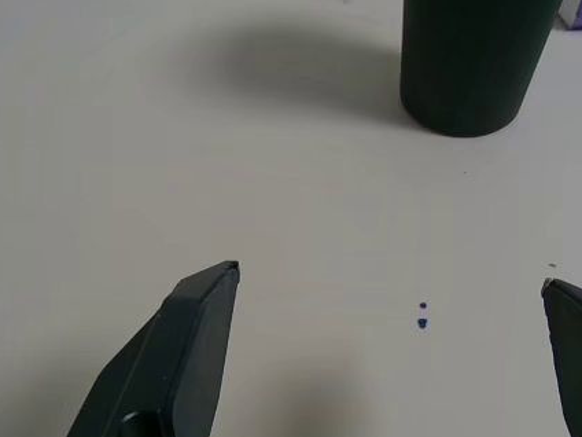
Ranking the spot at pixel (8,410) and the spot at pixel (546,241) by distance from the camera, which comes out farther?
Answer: the spot at pixel (546,241)
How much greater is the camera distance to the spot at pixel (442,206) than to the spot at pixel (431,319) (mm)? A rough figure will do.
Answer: approximately 38 millimeters
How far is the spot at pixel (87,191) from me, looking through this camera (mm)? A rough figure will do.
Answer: approximately 258 millimeters
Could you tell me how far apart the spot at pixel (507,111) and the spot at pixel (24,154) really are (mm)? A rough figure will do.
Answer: approximately 237 millimeters
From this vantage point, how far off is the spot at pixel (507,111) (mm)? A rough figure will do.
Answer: approximately 258 millimeters
